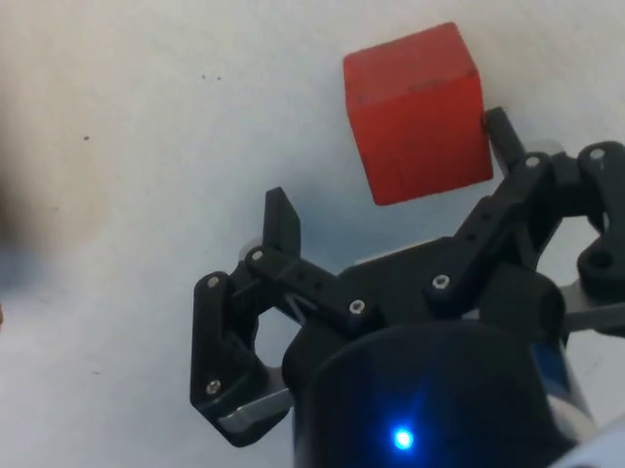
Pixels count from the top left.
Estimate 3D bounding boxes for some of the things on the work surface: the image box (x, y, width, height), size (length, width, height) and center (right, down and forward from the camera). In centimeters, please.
- red cube: [344, 23, 149, 182], [4.7, 4.7, 5.3], [4.2, -5.1, 24.7] cm

